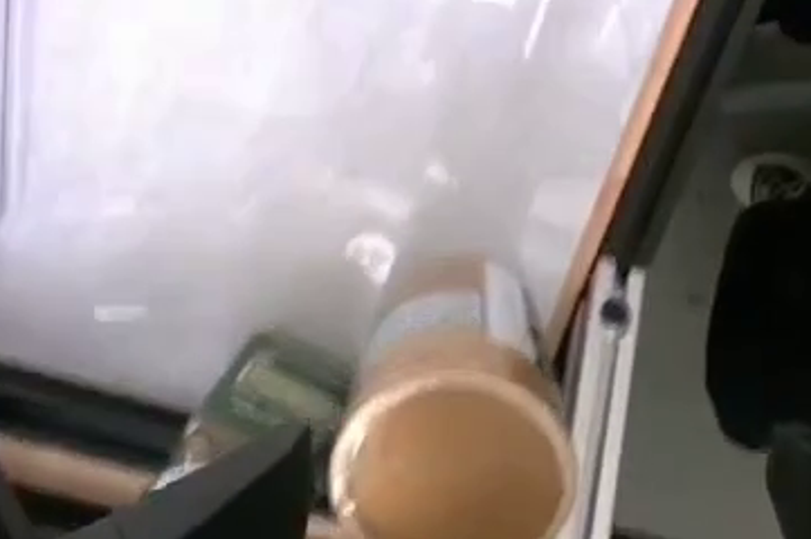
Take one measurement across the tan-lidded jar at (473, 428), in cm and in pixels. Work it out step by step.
Real size ≈ 5.1 cm
Edges: (355, 390), (573, 461)
Size in pixels = sqrt((573 - 355)^2 + (461 - 390)^2) = 229 px
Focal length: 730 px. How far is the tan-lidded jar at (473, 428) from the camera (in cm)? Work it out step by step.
Distance = focal length * real size / size in pixels = 730 * 5.1 / 229 = 16.3 cm
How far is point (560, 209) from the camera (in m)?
0.26
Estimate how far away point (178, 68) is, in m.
0.24
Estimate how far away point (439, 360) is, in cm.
16.1
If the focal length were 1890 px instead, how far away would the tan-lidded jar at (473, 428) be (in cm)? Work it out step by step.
Distance = focal length * real size / size in pixels = 1890 * 5.1 / 229 = 42.1 cm
